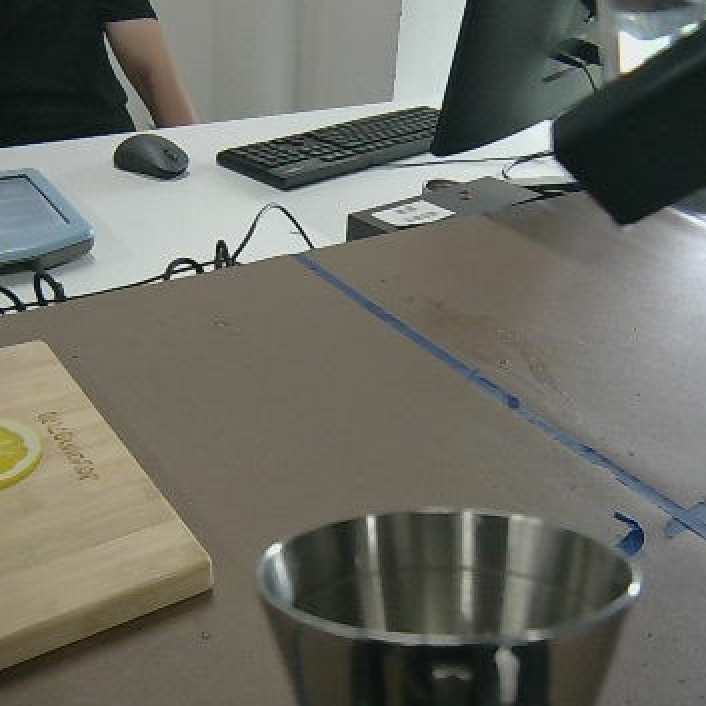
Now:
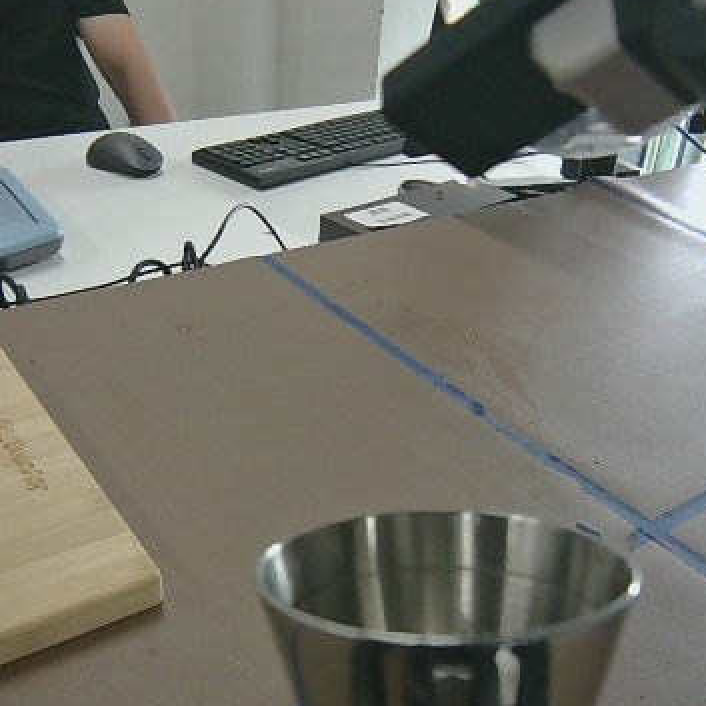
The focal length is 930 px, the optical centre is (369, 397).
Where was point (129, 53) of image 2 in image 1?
[153, 56]
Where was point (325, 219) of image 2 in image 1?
[352, 218]
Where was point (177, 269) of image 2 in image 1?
[209, 267]
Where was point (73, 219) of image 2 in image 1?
[103, 219]
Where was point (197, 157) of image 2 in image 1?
[222, 158]
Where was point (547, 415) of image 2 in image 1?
[580, 408]
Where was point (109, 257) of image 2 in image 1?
[140, 255]
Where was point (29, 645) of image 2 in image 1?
[85, 627]
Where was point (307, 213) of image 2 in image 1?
[333, 212]
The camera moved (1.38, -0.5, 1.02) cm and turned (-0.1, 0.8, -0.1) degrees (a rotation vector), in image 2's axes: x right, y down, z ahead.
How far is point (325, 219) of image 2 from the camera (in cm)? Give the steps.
In image 1: (352, 218)
Lens distortion: small
Without the rotation = (352, 218) rotated by (0.1, -0.8, 0.1) degrees = (339, 216)
Shift in x = 339 - 325 = 14 px
Pixels from centre = 339 - 369 = -30 px
Depth = (focal length * move right - pixels from centre * move ahead) / shift = (930 * 1.38 - (-30) * 1.02) / 14 = (1283.4 - (-30.6)) / 14 = 1314 / 14 = 93.9 cm
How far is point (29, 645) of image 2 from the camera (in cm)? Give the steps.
In image 1: (85, 627)
Lens distortion: small
Without the rotation = (85, 627) rotated by (0.1, -0.8, 0.1) degrees = (70, 626)
Shift in x = 70 - 29 = 41 px
Pixels from centre = 70 - 369 = -299 px
Depth = (focal length * move right - pixels from centre * move ahead) / shift = (930 * 1.38 - (-299) * 1.02) / 41 = (1283.4 - (-304.98)) / 41 = 1588.38 / 41 = 38.7 cm
